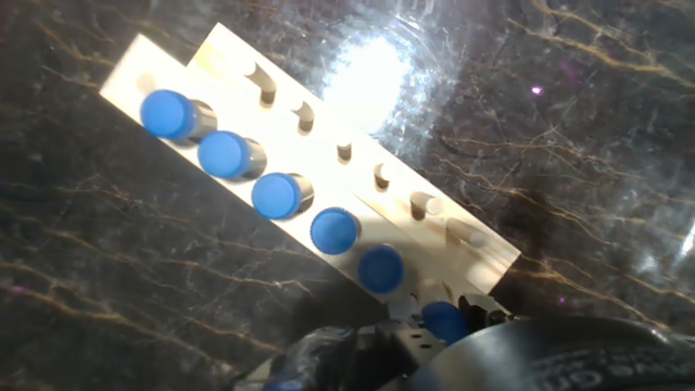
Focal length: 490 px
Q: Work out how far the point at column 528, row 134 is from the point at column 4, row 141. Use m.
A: Approximately 0.340 metres.
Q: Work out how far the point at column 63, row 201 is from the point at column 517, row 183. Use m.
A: Approximately 0.298 metres.
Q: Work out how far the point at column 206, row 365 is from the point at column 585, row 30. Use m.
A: Approximately 0.331 metres.
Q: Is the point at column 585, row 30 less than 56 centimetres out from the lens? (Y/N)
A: Y.
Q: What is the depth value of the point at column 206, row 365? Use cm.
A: Approximately 33.7 centimetres.
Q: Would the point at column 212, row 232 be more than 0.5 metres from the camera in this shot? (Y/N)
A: N.
